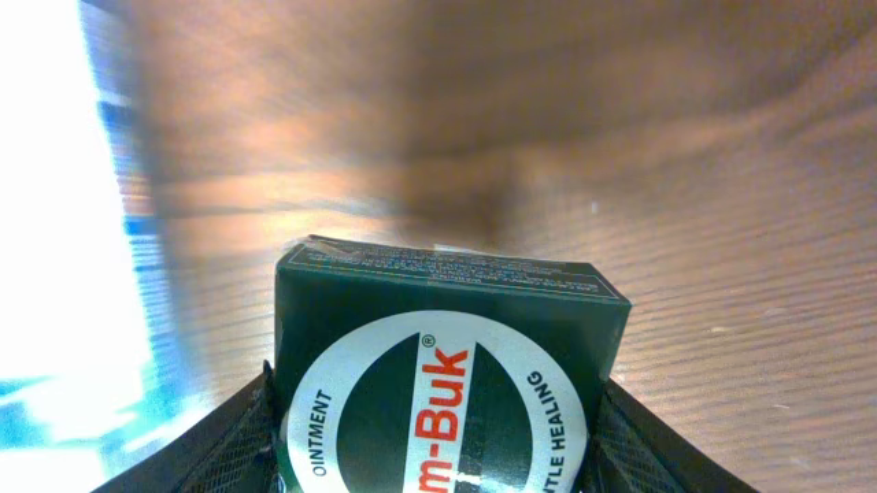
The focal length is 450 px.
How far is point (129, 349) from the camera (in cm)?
18.0
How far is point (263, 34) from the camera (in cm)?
16.1
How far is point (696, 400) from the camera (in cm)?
17.5
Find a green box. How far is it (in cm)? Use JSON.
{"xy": [448, 348], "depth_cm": 7.2}
